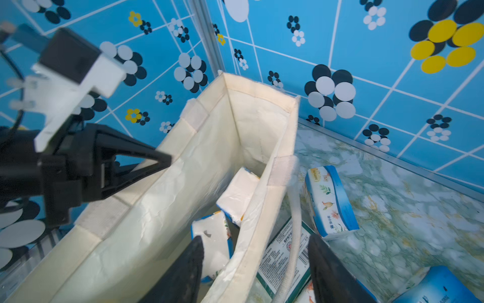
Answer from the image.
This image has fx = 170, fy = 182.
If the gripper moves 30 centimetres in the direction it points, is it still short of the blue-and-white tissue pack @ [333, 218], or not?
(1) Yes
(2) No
2
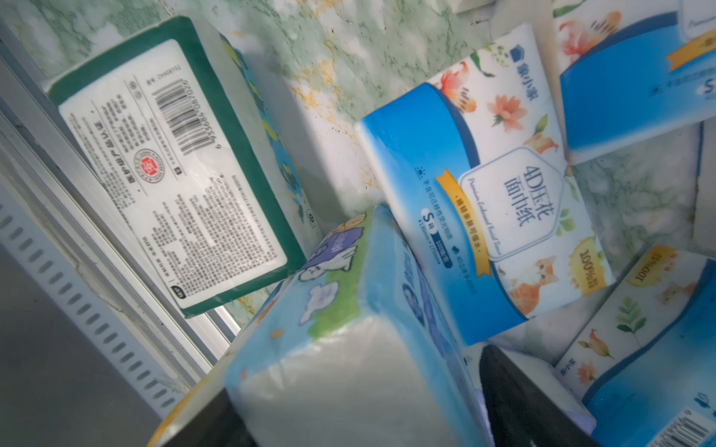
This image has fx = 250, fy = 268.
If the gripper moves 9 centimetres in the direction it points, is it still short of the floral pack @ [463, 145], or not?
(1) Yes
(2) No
2
